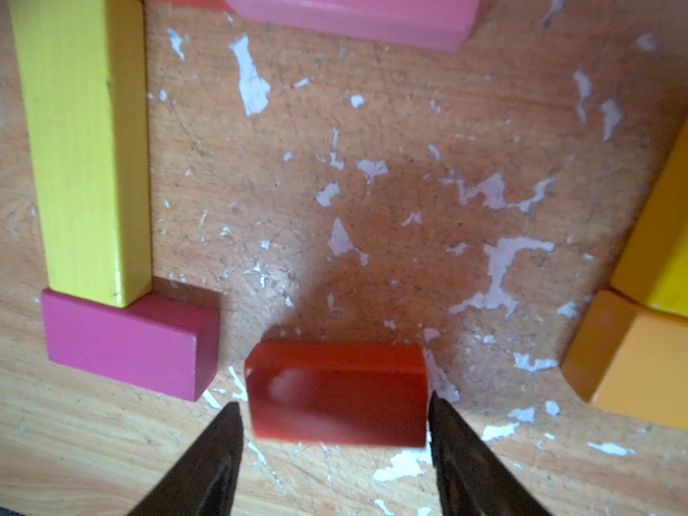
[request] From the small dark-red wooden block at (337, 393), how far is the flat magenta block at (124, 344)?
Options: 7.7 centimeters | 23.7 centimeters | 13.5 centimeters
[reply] 7.7 centimeters
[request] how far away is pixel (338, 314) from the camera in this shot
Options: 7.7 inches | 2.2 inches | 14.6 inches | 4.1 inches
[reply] 4.1 inches
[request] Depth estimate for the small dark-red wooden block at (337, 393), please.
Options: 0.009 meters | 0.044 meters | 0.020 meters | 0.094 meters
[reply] 0.094 meters
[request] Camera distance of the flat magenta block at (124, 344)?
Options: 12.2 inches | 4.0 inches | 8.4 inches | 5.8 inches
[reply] 4.0 inches
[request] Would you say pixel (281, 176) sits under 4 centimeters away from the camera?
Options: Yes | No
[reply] No
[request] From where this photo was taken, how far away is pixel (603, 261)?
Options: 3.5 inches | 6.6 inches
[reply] 3.5 inches
